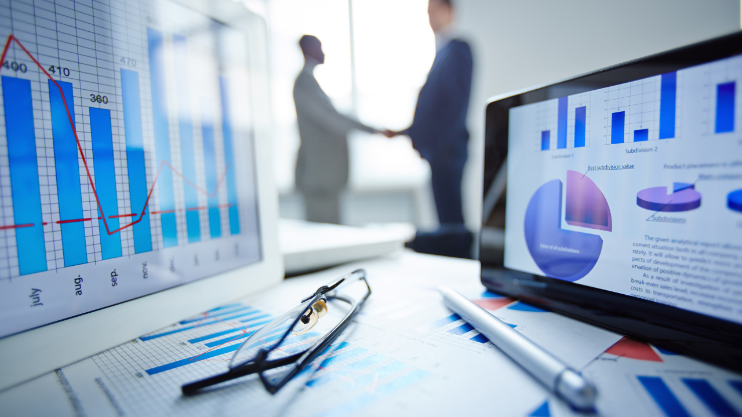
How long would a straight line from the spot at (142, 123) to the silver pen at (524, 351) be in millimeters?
257
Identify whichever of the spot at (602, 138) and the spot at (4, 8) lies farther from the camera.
spot at (602, 138)
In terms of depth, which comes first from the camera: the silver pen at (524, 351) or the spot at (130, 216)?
silver pen at (524, 351)
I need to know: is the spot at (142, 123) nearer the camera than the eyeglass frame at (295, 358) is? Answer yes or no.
No
